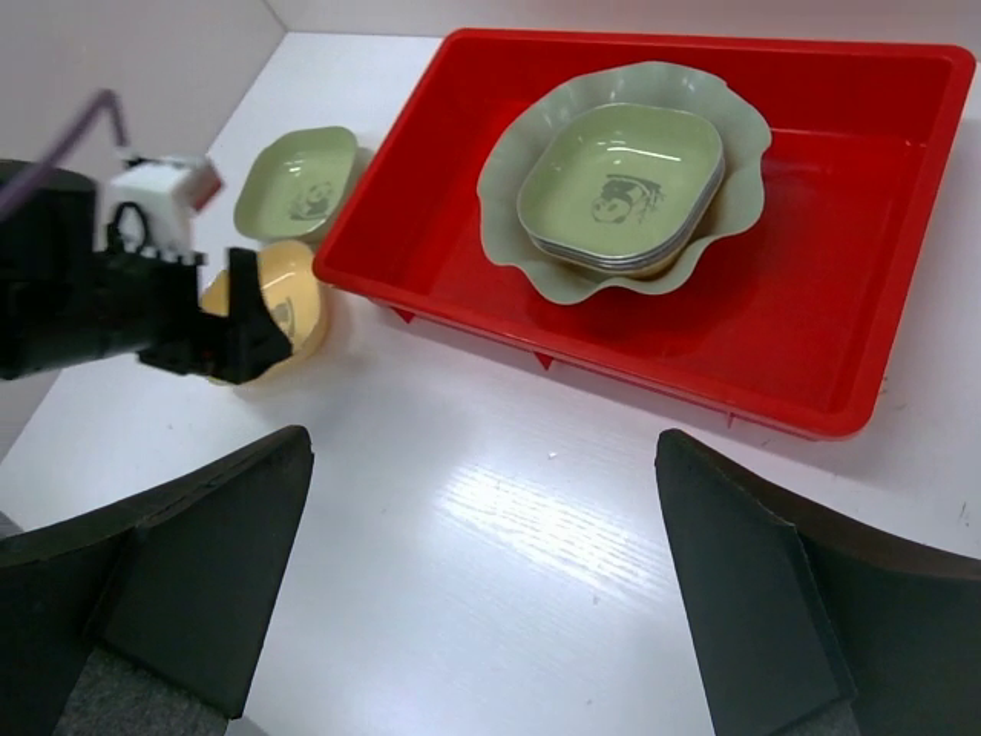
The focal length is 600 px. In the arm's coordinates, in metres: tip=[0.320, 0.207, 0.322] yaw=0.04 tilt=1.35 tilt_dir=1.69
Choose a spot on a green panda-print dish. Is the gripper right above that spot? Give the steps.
Green panda-print dish: at (615, 198)
Going straight down, the gripper lands at: (652, 581)
Offset right in the picture ~ 0.006 m (measured parallel to the ground, though from here the point appears left of the landing spot)
Offset up in the picture ~ 0.295 m
Picture right, in the arm's axes = (cos(yaw), sin(yaw)) = (cos(0.04), sin(0.04)) = (0.999, 0.040)
Picture up, in the arm's axes = (-sin(yaw), cos(yaw)) = (-0.040, 0.999)
Move = offset right * picture right + offset up * picture up = 0.006 * (0.999, 0.040) + 0.295 * (-0.040, 0.999) = (-0.006, 0.295) m
Target = tip + move = (0.320, 0.207) + (-0.006, 0.295) = (0.314, 0.502) m
Length of the move = sqrt((-0.006)**2 + 0.295**2) = 0.295 m
Lined up (within 0.02 m)? 0.295 >= 0.02, so no
